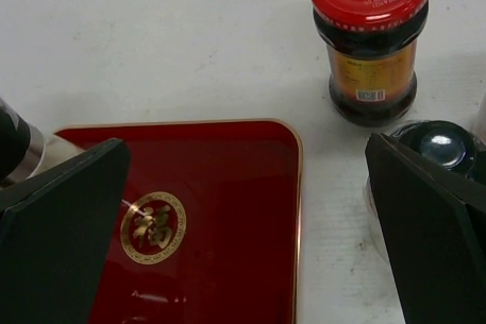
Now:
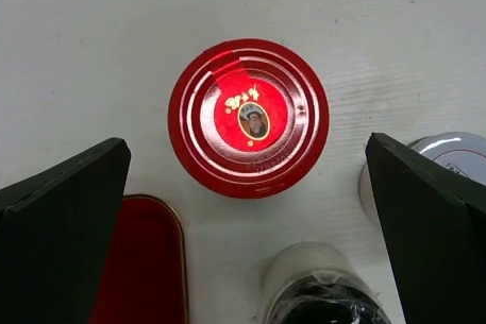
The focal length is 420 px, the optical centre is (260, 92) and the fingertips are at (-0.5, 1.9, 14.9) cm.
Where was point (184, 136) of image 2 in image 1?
out of view
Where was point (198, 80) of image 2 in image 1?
out of view
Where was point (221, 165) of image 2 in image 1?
[346, 3]
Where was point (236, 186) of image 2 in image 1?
[356, 16]
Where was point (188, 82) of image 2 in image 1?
out of view
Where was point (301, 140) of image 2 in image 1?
out of view
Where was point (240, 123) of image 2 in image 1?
out of view
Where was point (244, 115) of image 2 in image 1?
out of view
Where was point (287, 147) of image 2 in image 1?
out of view
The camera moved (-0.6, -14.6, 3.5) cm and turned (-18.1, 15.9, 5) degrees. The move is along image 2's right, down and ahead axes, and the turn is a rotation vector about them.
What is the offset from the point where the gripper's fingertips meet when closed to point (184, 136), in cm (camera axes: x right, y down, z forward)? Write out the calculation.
In image 1: out of view, so can't triangulate
Depth ≈ 16.8 cm
Right of the camera = (x − centre x) × depth ÷ focal length = (184 − 260) × 16.8 ÷ 420 = -3.0 cm
Down from the camera = (y − centre y) × depth ÷ focal length = (136 − 92) × 16.8 ÷ 420 = 1.8 cm
Offset = (right, down, depth) − fingertips = (-3.0, 1.8, 16.8) − (-0.5, 1.9, 14.9) = (-2.5, -0.1, 1.9) cm
If I closed now, would that point be between the fingertips? maybe
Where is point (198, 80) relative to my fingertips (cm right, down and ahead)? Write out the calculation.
In image 1: out of view, so can't triangulate
Depth ≈ 17.2 cm
Right of the camera = (x − centre x) × depth ÷ focal length = (198 − 260) × 17.2 ÷ 420 = -2.5 cm
Down from the camera = (y − centre y) × depth ÷ focal length = (80 − 92) × 17.2 ÷ 420 = -0.5 cm
Offset = (right, down, depth) − fingertips = (-2.5, -0.5, 17.2) − (-0.5, 1.9, 14.9) = (-2.0, -2.4, 2.3) cm
If I closed now, would that point be between the fingertips? no
